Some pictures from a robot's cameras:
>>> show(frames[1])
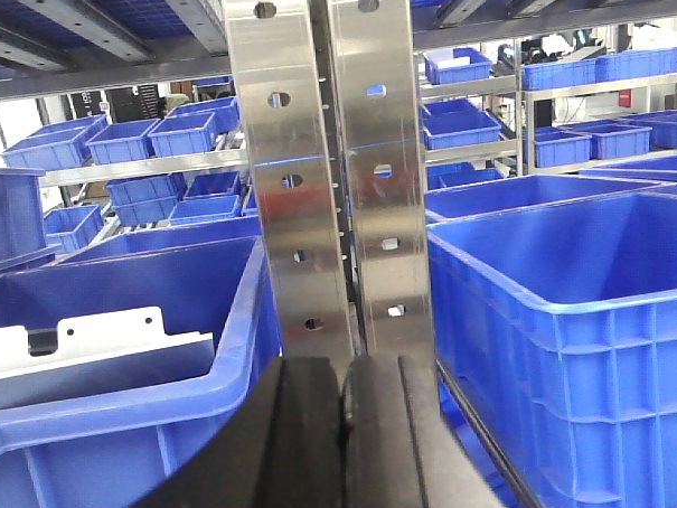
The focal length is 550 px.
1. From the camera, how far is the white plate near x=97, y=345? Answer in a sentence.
The depth is 30.8 centimeters.
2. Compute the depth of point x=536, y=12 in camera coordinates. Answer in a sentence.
Point x=536, y=12 sits about 107.4 centimeters away.
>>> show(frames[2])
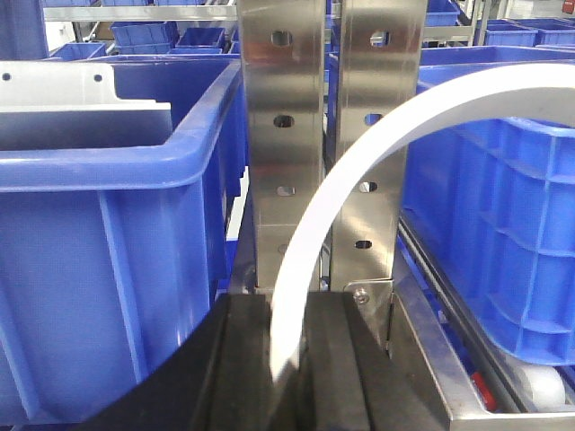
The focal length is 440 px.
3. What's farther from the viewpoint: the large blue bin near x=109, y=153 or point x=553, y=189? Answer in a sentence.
Point x=553, y=189 is the more distant one.
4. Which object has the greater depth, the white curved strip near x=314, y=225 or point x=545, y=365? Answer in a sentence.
It would be point x=545, y=365.
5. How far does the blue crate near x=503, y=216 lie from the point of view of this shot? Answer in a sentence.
The camera is 30.5 centimeters from the blue crate near x=503, y=216.
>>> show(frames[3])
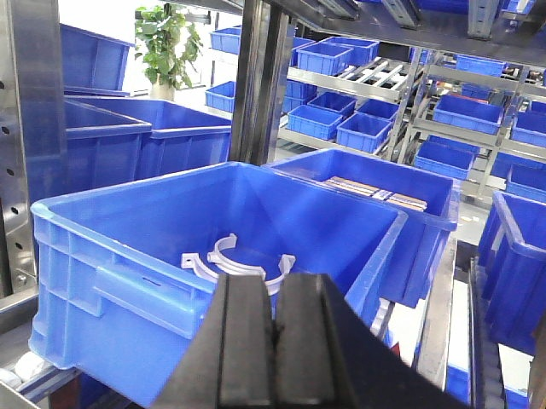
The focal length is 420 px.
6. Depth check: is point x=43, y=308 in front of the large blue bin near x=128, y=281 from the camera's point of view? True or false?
False
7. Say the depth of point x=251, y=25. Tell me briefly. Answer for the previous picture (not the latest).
Close to 23.6 centimeters.
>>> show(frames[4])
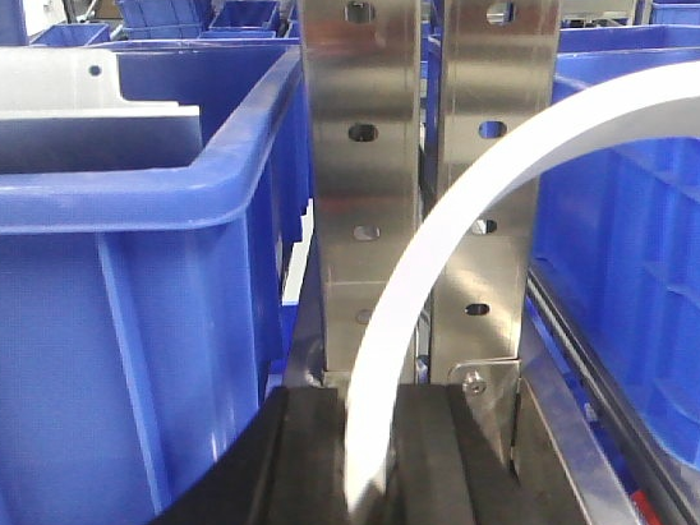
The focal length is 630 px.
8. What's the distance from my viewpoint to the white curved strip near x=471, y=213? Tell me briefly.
About 10.9 centimeters from the camera.
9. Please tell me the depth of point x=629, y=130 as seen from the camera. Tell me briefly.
11.9 centimeters.
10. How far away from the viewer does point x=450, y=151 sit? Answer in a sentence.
It's about 27.2 centimeters away.
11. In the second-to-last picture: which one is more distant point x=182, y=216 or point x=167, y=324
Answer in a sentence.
Point x=182, y=216 is further.
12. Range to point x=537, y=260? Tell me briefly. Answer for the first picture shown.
76.0 centimeters or so.
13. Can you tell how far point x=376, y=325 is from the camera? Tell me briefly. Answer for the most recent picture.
Looks like 10.6 centimeters.
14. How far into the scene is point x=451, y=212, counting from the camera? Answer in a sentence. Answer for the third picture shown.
That's 72.3 centimeters.
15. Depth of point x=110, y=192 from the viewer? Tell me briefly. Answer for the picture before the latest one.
Somewhere near 49.1 centimeters.
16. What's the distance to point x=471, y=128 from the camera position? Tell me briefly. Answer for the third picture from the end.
Maybe 33.1 centimeters.
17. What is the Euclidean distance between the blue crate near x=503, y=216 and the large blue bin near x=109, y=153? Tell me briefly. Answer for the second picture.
25.7 centimeters or so.
